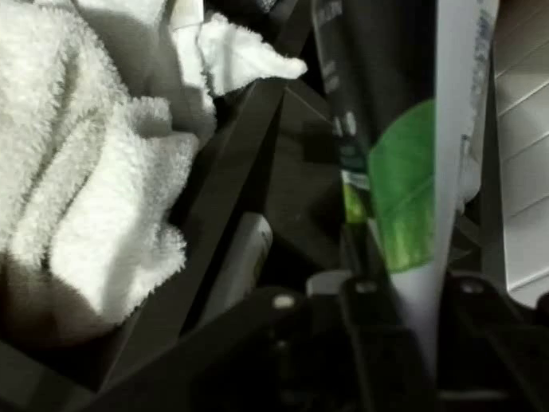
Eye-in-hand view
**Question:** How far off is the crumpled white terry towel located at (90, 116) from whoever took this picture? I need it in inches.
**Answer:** 10.0 in

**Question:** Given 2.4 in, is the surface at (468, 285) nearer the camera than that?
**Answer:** no

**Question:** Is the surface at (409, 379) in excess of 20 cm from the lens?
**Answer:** no

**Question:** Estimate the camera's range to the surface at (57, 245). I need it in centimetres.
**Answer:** 24.0 cm

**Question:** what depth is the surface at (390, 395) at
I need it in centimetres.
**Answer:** 8.6 cm

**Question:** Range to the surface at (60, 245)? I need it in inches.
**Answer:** 9.5 in

